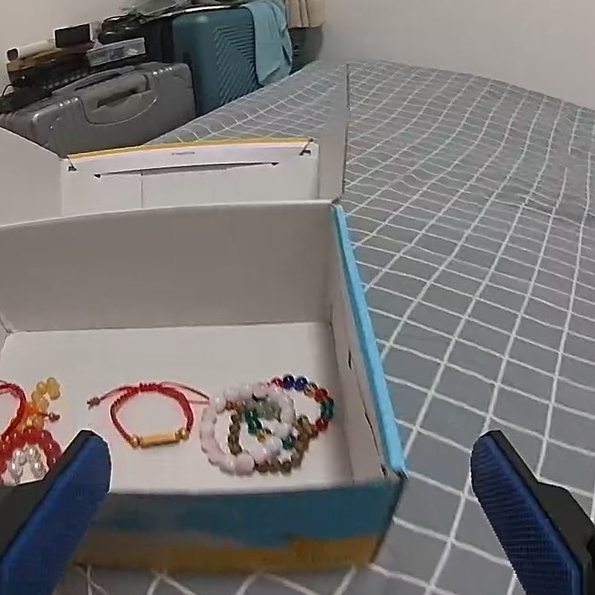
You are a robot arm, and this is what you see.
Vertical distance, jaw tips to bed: 166 mm
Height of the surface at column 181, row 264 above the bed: 72 mm
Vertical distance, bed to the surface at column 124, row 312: 24 mm
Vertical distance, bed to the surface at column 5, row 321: 19 mm
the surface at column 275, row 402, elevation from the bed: 15 mm
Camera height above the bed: 275 mm
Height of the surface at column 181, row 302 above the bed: 33 mm
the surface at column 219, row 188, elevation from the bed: 44 mm
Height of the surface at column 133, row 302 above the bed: 34 mm
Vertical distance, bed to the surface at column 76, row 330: 0 mm
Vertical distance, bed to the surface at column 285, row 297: 34 mm
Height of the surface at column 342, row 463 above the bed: 0 mm
